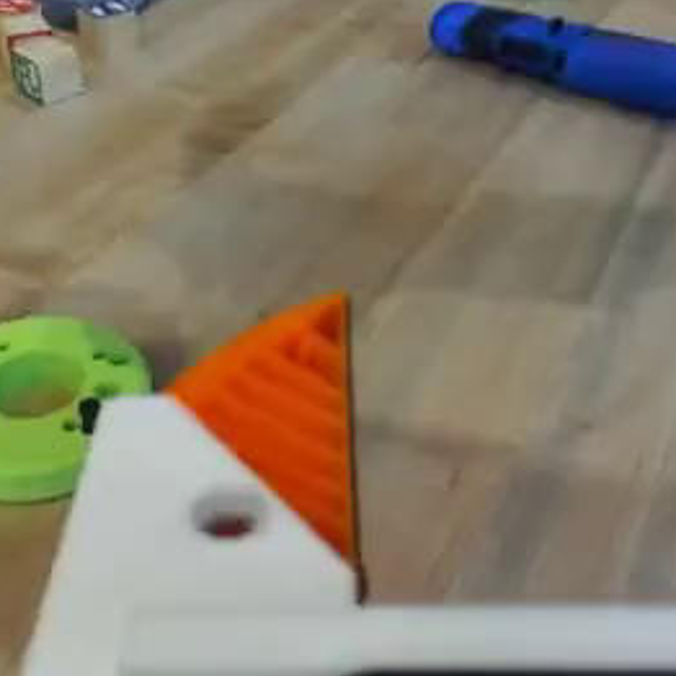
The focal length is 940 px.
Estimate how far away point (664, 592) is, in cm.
33.4
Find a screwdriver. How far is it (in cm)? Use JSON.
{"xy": [651, 76], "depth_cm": 61.0}
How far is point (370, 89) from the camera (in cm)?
63.9
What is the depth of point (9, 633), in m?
0.31
